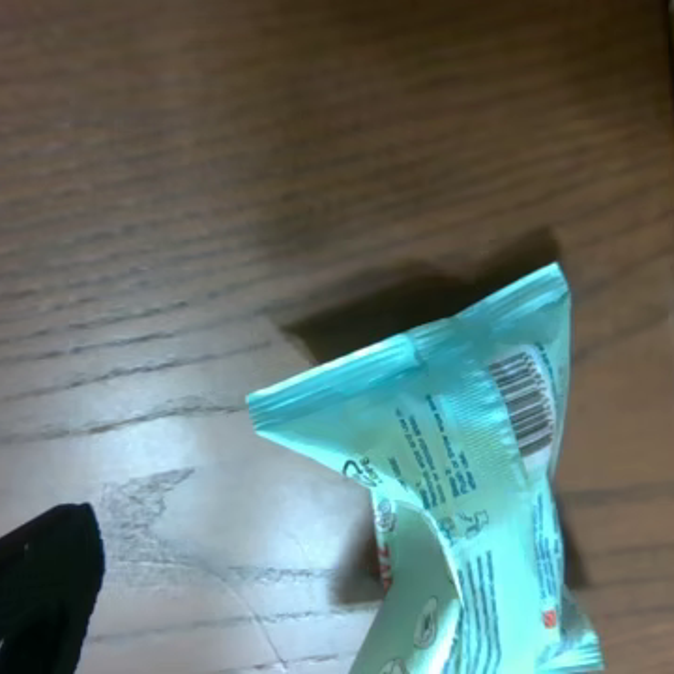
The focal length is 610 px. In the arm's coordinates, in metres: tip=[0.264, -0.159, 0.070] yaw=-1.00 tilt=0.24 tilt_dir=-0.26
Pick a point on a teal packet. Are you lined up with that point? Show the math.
Teal packet: at (431, 412)
Where the gripper would land: (387, 436)
Offset right in the image: about 0.011 m
Offset up in the image: about 0.004 m
Image right, in the arm's axes = (cos(yaw), sin(yaw)) = (cos(-1.00), sin(-1.00)) = (0.540, -0.841)
Image up, in the arm's axes = (-sin(yaw), cos(yaw)) = (0.841, 0.540)
Move = offset right * image right + offset up * image up = 0.011 * (0.540, -0.841) + 0.004 * (0.841, 0.540) = (0.009, -0.007) m
Goal = tip + move = (0.264, -0.159) + (0.009, -0.007) = (0.273, -0.166) m
Distance to move = sqrt(0.009^2 + (-0.007)^2) = 0.011 m
Lined up (within 0.02 m)? 0.011 < 0.02, so yes
